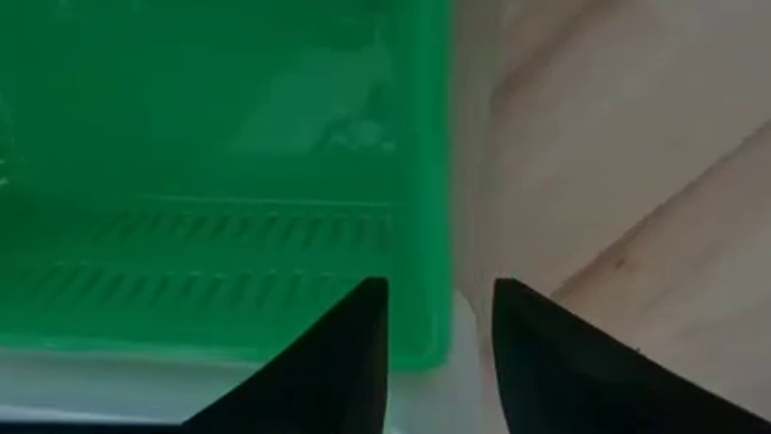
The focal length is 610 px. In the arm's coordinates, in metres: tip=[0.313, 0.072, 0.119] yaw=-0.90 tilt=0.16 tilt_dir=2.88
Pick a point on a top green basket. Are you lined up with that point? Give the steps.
Top green basket: pixel (130, 109)
Spot straight below the gripper: (470, 109)
Offset right in the picture: about -0.127 m
Offset up in the picture: about 0.000 m
Picture right, in the arm's axes = (cos(yaw), sin(yaw)) = (cos(-0.90), sin(-0.90)) = (0.622, -0.783)
Picture up, in the arm's axes = (-sin(yaw), cos(yaw)) = (0.783, 0.622)
Move = offset right * picture right + offset up * picture up = -0.127 * (0.622, -0.783) + 0.000 * (0.783, 0.622) = (-0.079, 0.099) m
Goal = tip + move = (0.313, 0.072) + (-0.079, 0.099) = (0.234, 0.171) m
Distance to move = sqrt((-0.079)^2 + 0.099^2) = 0.127 m
Lined up (within 0.02 m)? 0.127 >= 0.02, so no
